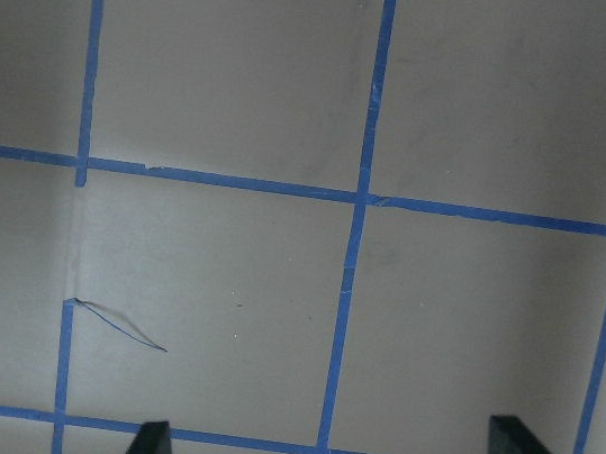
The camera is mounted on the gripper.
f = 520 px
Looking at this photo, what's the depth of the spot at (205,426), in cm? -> About 48.0 centimetres.
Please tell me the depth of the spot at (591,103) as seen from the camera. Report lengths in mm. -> Roughly 459 millimetres.
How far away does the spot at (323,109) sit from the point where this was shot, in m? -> The spot at (323,109) sits about 0.454 metres away.
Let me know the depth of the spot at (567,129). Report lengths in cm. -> About 46.1 centimetres.
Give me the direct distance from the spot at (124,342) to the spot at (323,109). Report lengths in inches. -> Best guess: 10.8 inches.
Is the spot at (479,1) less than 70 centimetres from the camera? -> yep
